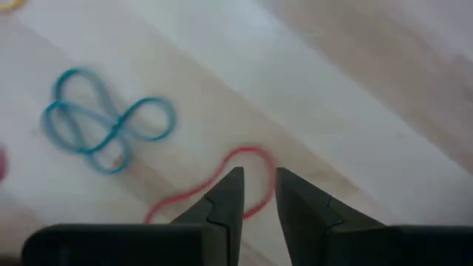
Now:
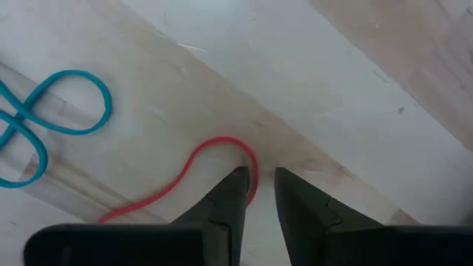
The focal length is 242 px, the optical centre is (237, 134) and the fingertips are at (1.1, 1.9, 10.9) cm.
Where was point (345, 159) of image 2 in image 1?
[348, 171]
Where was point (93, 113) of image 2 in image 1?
[161, 126]
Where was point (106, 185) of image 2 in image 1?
[165, 179]
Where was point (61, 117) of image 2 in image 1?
[142, 128]
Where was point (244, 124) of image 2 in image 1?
[265, 139]
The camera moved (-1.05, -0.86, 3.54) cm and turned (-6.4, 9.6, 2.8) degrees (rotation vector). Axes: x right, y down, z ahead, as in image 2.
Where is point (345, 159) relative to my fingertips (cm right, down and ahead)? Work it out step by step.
Same point in image 1: (348, 171)
Lens distortion: small
With the camera's turn undone = (348, 171) rotated by (6.4, -9.6, -2.8) degrees = (302, 138)
Disparity in x = 302 − 345 = -43 px
Pixels from centre = 302 − 237 = 65 px
Depth = (focal length × move right − pixels from centre × move ahead) / disparity = (242 × (-1.05) − 65 × 3.54) / (-43) = (-254.1 − 230.1) / (-43) = -484.2 / (-43) = 11.3 cm
Right of the camera = (x − centre x) × depth / focal length = (345 − 237) × 11.3 / 242 = 5.0 cm
Down from the camera = (y − centre y) × depth / focal length = (159 − 134) × 11.3 / 242 = 1.2 cm
Offset = (right, down, depth) − fingertips = (5.0, 1.2, 11.3) − (1.1, 1.9, 10.9) = (3.9, -0.7, 0.4) cm
Between the fingers? maybe
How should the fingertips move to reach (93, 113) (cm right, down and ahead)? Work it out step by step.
Same point in image 1: (161, 126)
Lens distortion: small, but there's too little parallax to triangulate reliably
Depth ≈ 9.4 cm
Right of the camera = (x − centre x) × depth / focal length = (93 − 237) × 9.4 / 242 = -5.6 cm
Down from the camera = (y − centre y) × depth / focal length = (113 − 134) × 9.4 / 242 = -0.8 cm
Offset = (right, down, depth) − fingertips = (-5.6, -0.8, 9.4) − (1.1, 1.9, 10.9) = (-6.7, -2.7, -1.5) cm
Between the fingers? no
